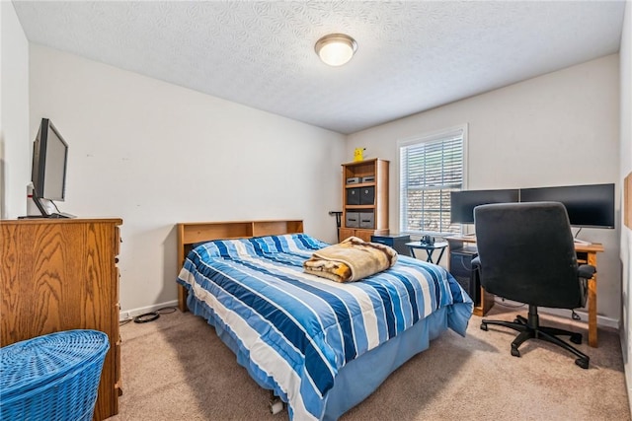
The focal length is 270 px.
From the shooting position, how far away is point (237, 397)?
1553 mm

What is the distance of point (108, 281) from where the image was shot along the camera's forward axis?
4.46 feet

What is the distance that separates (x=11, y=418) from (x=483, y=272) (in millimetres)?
2634

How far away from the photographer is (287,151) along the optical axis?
409cm

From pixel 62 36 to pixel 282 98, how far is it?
2.04 meters

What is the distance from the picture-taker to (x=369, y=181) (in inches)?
167

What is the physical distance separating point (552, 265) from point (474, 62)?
1.92 m

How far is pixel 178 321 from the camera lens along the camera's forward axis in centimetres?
261

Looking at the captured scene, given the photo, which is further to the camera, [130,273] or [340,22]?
[130,273]

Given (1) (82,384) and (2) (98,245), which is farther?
(2) (98,245)

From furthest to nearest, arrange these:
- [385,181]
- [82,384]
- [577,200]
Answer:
1. [385,181]
2. [577,200]
3. [82,384]

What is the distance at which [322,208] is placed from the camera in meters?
4.57

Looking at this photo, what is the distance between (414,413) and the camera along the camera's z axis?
1421 millimetres

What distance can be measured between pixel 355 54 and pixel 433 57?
714 mm

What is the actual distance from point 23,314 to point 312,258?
1572 millimetres

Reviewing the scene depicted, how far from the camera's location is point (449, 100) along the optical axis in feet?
11.1

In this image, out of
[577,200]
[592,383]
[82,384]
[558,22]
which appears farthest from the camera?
[577,200]

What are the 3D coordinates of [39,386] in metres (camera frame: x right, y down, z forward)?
(-0.91, 0.58, 0.89)

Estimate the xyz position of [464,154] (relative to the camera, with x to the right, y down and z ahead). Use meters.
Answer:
(1.88, -0.71, 3.40)

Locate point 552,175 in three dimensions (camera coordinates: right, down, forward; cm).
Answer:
(242, -36, 275)

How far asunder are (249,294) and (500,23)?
8.74ft

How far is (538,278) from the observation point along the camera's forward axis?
73.9 inches

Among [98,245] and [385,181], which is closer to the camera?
[98,245]
